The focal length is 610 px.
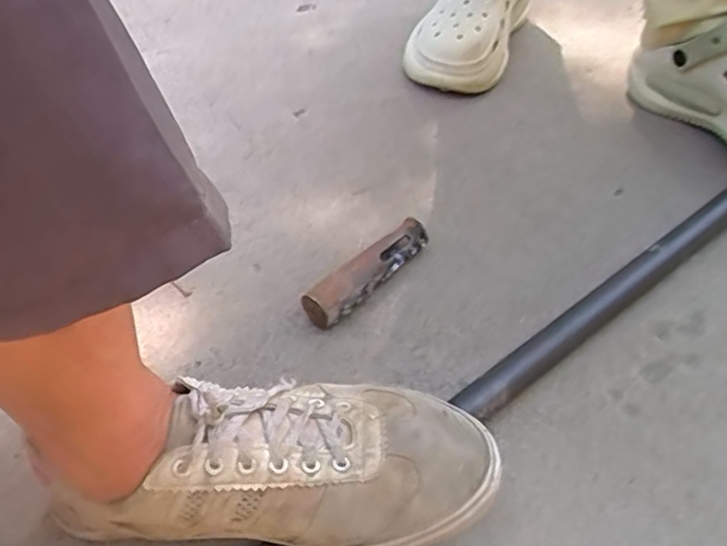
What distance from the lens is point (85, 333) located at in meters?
0.258

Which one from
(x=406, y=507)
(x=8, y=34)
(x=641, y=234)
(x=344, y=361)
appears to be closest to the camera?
(x=8, y=34)

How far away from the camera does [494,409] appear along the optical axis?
15.76 inches

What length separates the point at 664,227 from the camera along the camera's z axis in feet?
1.659

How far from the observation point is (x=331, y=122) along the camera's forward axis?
0.685m

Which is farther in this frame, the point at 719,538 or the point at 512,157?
the point at 512,157

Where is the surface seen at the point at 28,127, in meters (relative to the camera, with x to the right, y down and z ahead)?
(-0.074, -0.032, 0.135)

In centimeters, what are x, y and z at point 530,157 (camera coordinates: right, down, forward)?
(15.8, -10.9, 58.0)

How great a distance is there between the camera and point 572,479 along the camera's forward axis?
0.369 m

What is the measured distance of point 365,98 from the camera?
680 mm

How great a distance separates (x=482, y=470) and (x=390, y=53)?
1.837 feet

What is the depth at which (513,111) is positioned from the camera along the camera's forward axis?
67.5cm

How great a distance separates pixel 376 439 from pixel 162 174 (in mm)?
224

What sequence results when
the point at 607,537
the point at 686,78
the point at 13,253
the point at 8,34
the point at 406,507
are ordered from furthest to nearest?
the point at 686,78, the point at 607,537, the point at 406,507, the point at 13,253, the point at 8,34

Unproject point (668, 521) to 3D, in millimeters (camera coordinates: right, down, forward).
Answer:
(173, 141, 348)

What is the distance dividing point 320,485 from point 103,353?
0.414 ft

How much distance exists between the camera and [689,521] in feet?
1.137

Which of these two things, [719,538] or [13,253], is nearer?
[13,253]

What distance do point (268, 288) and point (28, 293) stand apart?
1.106ft

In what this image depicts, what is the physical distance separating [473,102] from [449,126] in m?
0.065

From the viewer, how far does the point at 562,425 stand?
404 mm

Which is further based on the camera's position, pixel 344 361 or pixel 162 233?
pixel 344 361

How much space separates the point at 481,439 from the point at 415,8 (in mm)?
655
